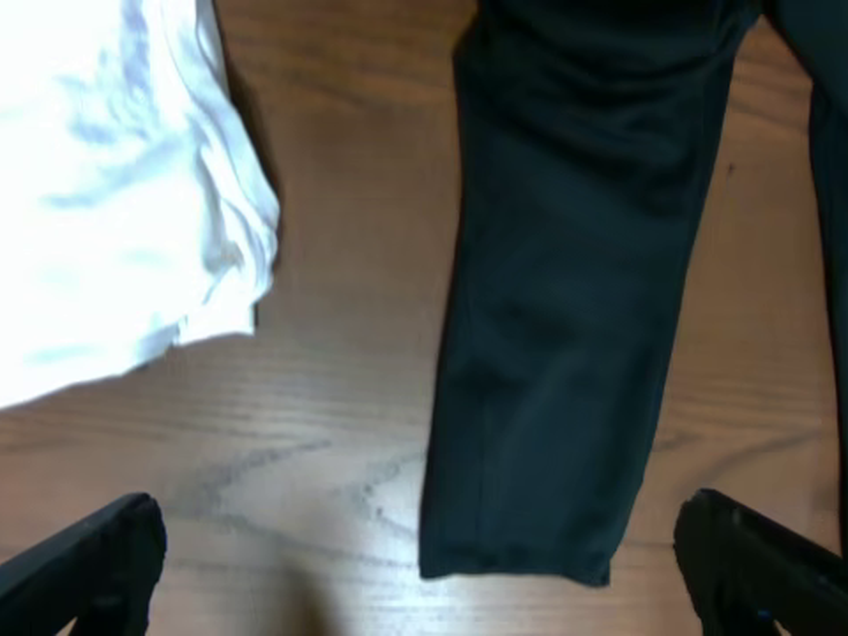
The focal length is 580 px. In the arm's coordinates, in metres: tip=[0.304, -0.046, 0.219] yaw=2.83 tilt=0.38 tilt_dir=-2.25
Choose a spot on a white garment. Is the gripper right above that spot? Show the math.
White garment: pixel (68, 202)
Where the gripper would land: (363, 334)
Offset right in the image ≈ -0.122 m
Offset up in the image ≈ 0.065 m
Image right, in the arm's axes = (cos(yaw), sin(yaw)) = (cos(2.83), sin(2.83)) = (-0.952, 0.307)
Image up, in the arm's axes = (-sin(yaw), cos(yaw)) = (-0.307, -0.952)
Move = offset right * image right + offset up * image up = -0.122 * (-0.952, 0.307) + 0.065 * (-0.307, -0.952) = (0.096, -0.099) m
New position = tip + move = (0.304, -0.046) + (0.096, -0.099) = (0.400, -0.145) m
Distance to move = sqrt(0.096^2 + (-0.099)^2) = 0.138 m
Lined up (within 0.02 m)? 0.138 >= 0.02, so no
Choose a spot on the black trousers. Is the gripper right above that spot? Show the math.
Black trousers: pixel (592, 76)
Where the gripper would land: (363, 334)
Offset right in the image ≈ 0.123 m
Offset up in the image ≈ 0.141 m
Image right, in the arm's axes = (cos(yaw), sin(yaw)) = (cos(2.83), sin(2.83)) = (-0.952, 0.307)
Image up, in the arm's axes = (-sin(yaw), cos(yaw)) = (-0.307, -0.952)
Move = offset right * image right + offset up * image up = 0.123 * (-0.952, 0.307) + 0.141 * (-0.307, -0.952) = (-0.160, -0.096) m
New position = tip + move = (0.304, -0.046) + (-0.160, -0.096) = (0.144, -0.142) m
Distance to move = sqrt((-0.160)^2 + (-0.096)^2) = 0.187 m
Lined up (within 0.02 m)? 0.187 >= 0.02, so no
